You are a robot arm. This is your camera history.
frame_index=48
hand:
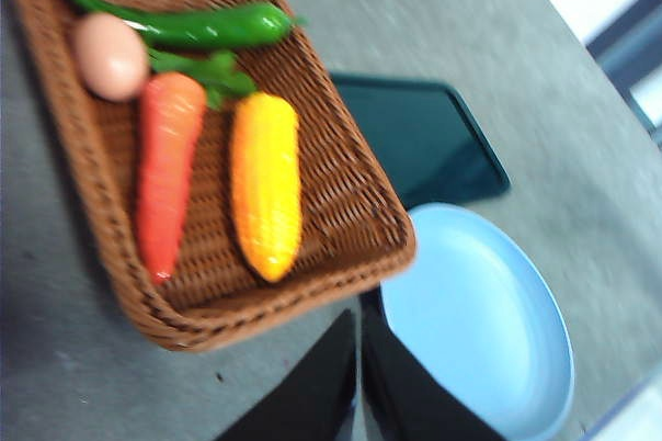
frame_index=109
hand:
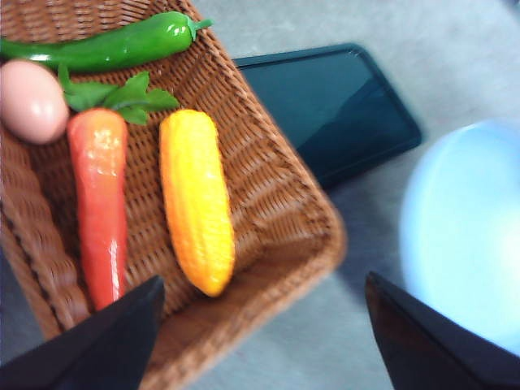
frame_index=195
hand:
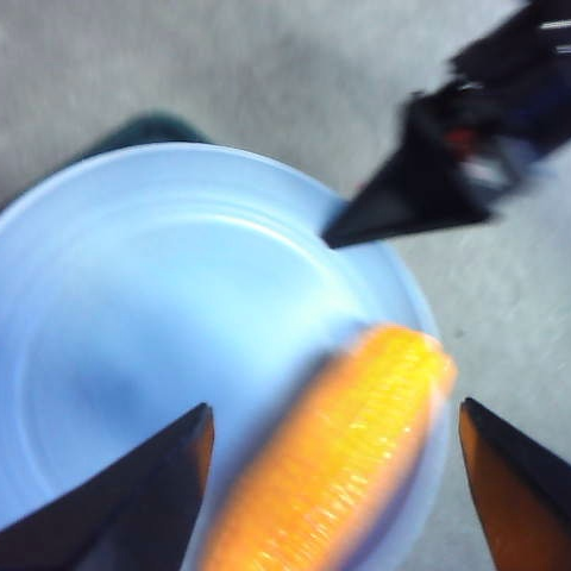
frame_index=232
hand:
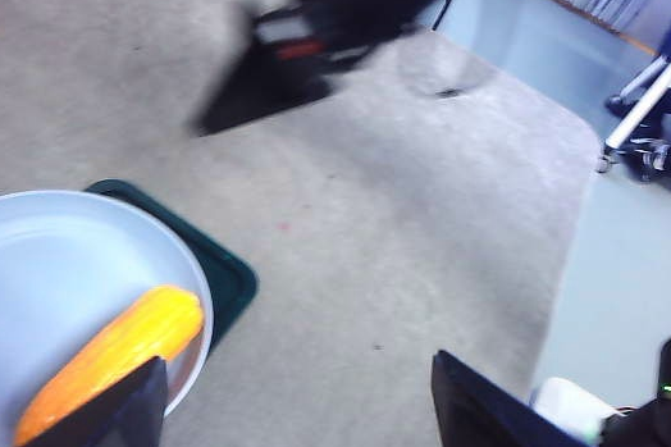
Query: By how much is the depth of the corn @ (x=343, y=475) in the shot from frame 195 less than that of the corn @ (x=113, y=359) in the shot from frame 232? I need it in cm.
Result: 14 centimetres
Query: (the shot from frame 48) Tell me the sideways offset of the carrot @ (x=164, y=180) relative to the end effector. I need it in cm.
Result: 12 centimetres to the left
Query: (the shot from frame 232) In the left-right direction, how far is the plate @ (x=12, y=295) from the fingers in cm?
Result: 20 centimetres to the left
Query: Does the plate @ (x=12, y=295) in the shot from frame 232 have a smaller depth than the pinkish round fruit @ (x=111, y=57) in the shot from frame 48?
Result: no
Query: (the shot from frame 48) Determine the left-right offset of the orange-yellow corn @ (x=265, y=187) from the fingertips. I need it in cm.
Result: 6 centimetres to the left
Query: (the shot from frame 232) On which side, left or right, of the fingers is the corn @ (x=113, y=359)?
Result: left
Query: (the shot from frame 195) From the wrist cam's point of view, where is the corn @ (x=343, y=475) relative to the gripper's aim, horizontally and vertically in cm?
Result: 0 centimetres to the right; 8 centimetres down
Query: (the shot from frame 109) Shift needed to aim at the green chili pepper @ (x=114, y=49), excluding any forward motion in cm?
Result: 12 centimetres to the left; 8 centimetres up
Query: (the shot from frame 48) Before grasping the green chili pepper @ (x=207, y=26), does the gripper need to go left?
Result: yes
